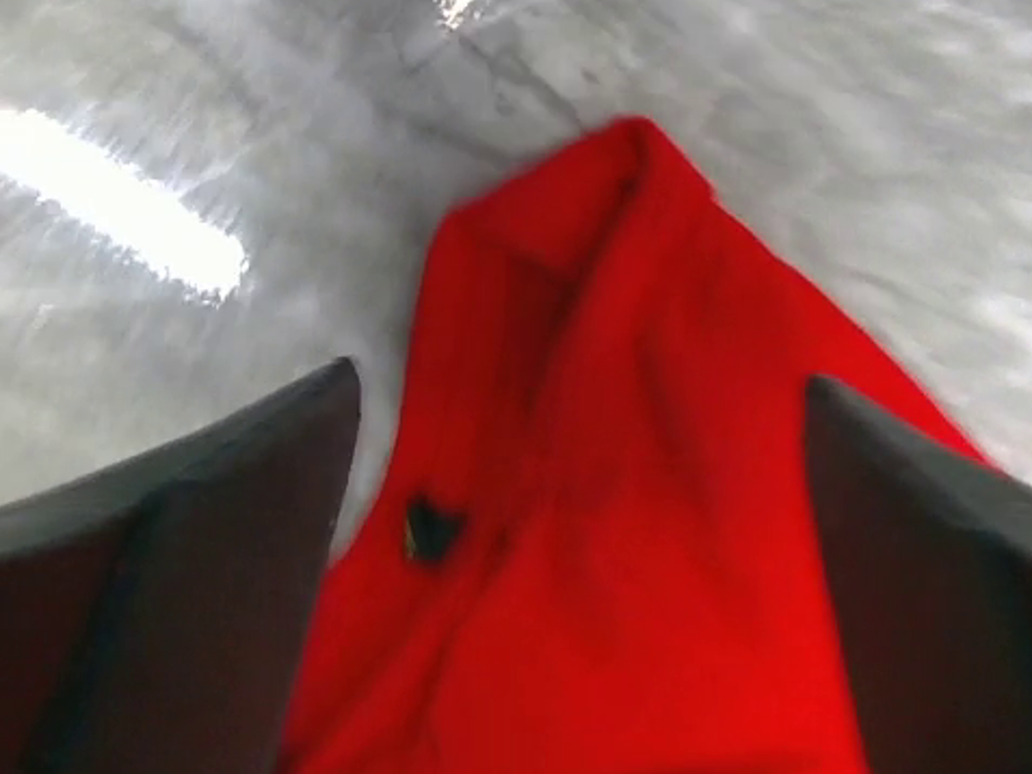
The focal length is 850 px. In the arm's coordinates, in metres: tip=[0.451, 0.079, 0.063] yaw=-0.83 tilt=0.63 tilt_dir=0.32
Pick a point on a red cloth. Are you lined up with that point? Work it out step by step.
Red cloth: at (622, 634)
Spot straight below the gripper: (521, 292)
Error right in the picture ≈ 0.025 m
Error up in the picture ≈ -0.104 m
Picture right, in the arm's axes = (cos(yaw), sin(yaw)) = (cos(-0.83), sin(-0.83)) = (0.675, -0.738)
Picture up, in the arm's axes = (-sin(yaw), cos(yaw)) = (0.738, 0.675)
Move = error right · picture right + error up · picture up = 0.025 · (0.675, -0.738) + (-0.104) · (0.738, 0.675) = (-0.060, -0.089) m
Goal = tip + move = (0.451, 0.079) + (-0.060, -0.089) = (0.391, -0.010) m
Length of the move = √((-0.060)² + (-0.089)²) = 0.107 m
Lined up (within 0.02 m)? 0.107 ≥ 0.02, so no
